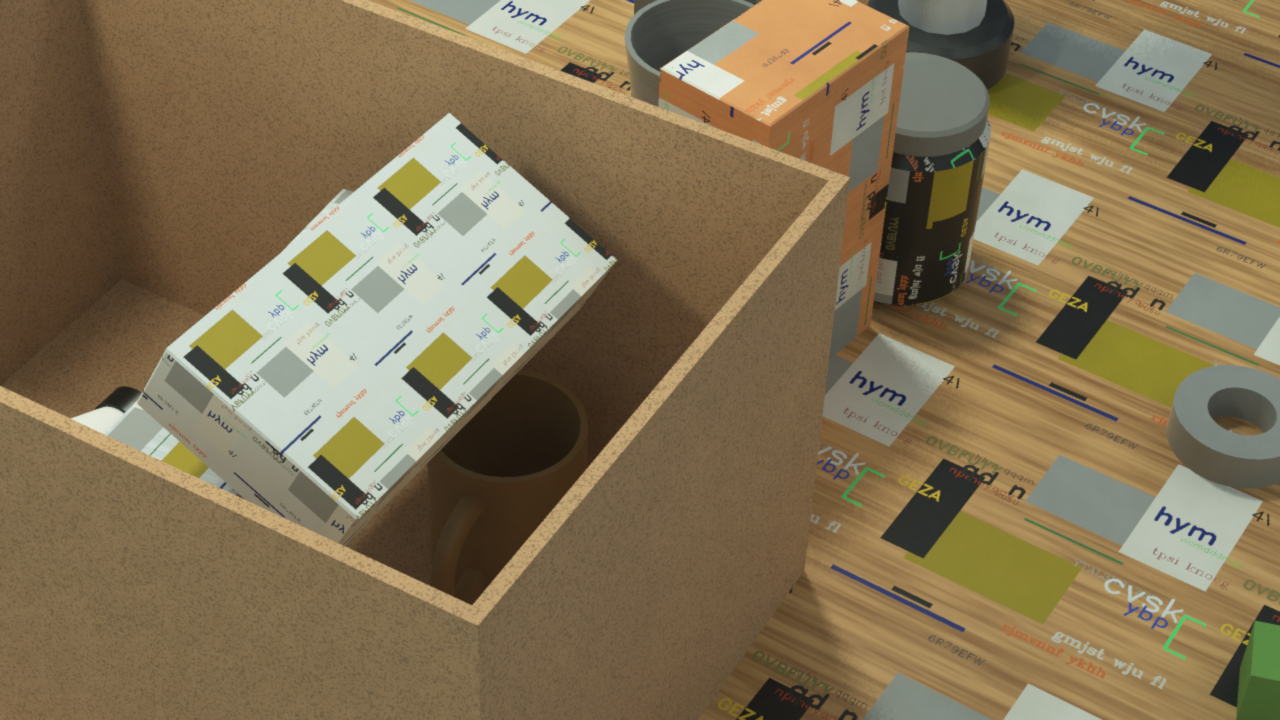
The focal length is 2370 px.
Q1. Pixel <93, 330> or pixel <165, 620>: which one is nearer the camera? Return JSON.
A1. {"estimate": "pixel <165, 620>"}

Q2. More than 200 cm between the camera and pixel <1122, 176>? Return JSON.
A2. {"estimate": false}

Q3. Between pixel <1207, 24> and pixel <460, 357>, which is further from where the shot was taken? Return JSON.
A3. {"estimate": "pixel <1207, 24>"}

Q4. How much distance separates the camera from the box seen at <376, 334> in centimeters? Return JSON.
A4. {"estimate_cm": 86.1}

Q5. What's the camera's distance to pixel <1106, 125> in centimeters? Return JSON.
A5. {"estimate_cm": 129.0}

Q6. I need to know which is nearer the camera, pixel <545, 59> or the mug seen at <502, 506>. Return JSON.
A6. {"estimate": "mug seen at <502, 506>"}

Q7. The box seen at <376, 334> from pixel <1122, 176>, distance in centimeters? Return JSON.
A7. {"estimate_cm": 53.7}

Q8. Next, the distance between the mug seen at <502, 506> and pixel <1207, 24>. In centimeters, please. Return JSON.
A8. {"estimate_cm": 60.4}

